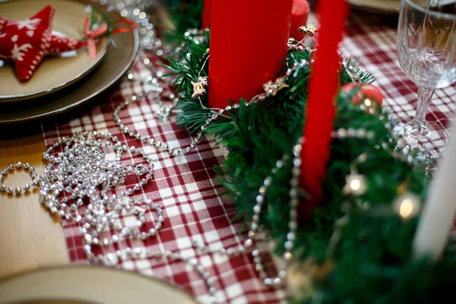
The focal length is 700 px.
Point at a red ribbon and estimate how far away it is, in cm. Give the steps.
Position in the image: (102, 32)
Endpoints: (83, 43), (135, 22)
Span in pixels = √((135 - 83)² + (43 - 22)²) = 56 px
True span ≈ 6.8 cm
Depth = focal length · true span / span in pixels = 700 · 6.8 / 56 = 85.0 cm
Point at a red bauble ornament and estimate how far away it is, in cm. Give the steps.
Position in the image: (364, 93)
Endpoints: (342, 87), (382, 97)
Span in pixels = √((382 - 342)² + (97 - 87)²) = 41 px
True span ≈ 4.1 cm
Depth = focal length · true span / span in pixels = 700 · 4.1 / 41 = 70.0 cm
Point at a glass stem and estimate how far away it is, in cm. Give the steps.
Position in the image: (422, 106)
Endpoints: (419, 129), (426, 87)
Span in pixels = √((426 - 419)² + (129 - 87)²) = 43 px
True span ≈ 4.7 cm
Depth = focal length · true span / span in pixels = 700 · 4.7 / 43 = 76.5 cm
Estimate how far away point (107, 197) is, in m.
0.710
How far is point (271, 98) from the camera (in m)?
0.719
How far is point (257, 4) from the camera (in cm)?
66.1
